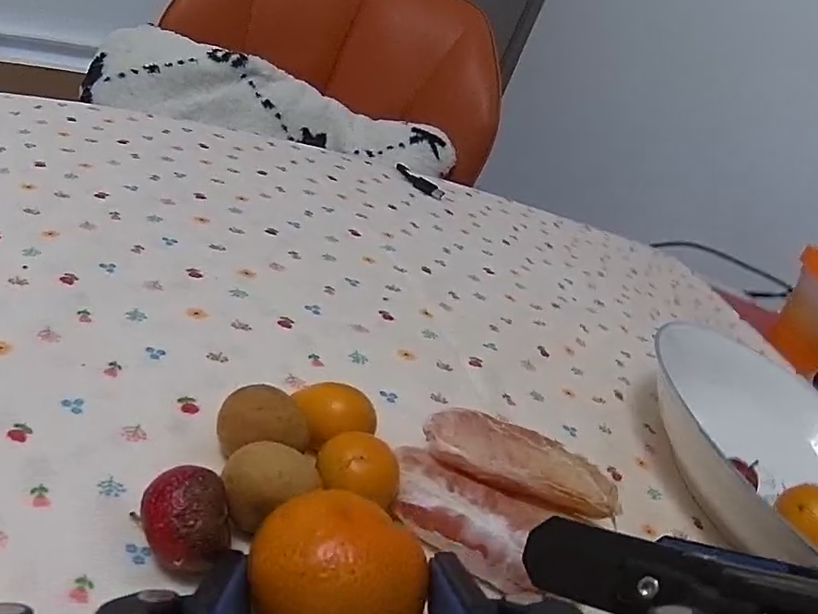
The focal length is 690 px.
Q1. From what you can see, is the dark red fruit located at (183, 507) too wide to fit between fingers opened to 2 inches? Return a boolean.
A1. False

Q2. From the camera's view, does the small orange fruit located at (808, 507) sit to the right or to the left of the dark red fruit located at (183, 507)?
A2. right

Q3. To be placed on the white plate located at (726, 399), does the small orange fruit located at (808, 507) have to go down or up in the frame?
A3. up

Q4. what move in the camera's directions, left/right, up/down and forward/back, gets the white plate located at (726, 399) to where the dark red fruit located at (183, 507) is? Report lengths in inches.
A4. 10.3 left, 1.1 down, 7.9 back

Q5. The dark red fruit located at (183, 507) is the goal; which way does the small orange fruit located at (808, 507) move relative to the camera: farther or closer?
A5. closer

